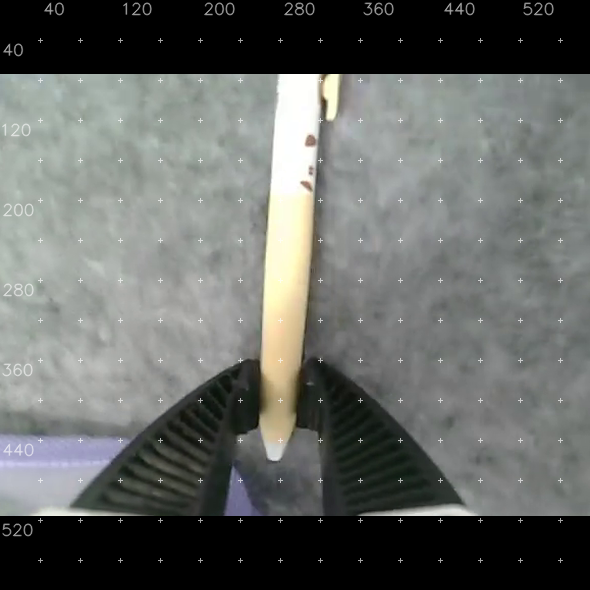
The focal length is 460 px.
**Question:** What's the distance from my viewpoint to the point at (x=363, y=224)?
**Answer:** 11.2 centimetres

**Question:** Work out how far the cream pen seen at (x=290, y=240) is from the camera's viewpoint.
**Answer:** 10.7 centimetres

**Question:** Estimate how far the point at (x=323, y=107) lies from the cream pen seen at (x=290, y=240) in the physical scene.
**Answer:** 3.3 centimetres

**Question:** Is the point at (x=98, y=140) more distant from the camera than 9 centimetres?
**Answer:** Yes

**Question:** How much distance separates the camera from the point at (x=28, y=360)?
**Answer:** 12.5 centimetres

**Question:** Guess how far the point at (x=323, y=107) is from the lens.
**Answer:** 10.9 centimetres

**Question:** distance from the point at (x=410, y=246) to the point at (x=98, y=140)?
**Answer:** 8.1 centimetres

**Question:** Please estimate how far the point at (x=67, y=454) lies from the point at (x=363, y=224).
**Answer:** 9.7 centimetres

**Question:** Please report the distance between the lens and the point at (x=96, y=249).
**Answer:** 11.9 centimetres

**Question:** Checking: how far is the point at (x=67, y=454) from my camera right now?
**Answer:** 12.2 centimetres

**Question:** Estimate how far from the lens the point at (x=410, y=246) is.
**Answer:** 11.1 centimetres

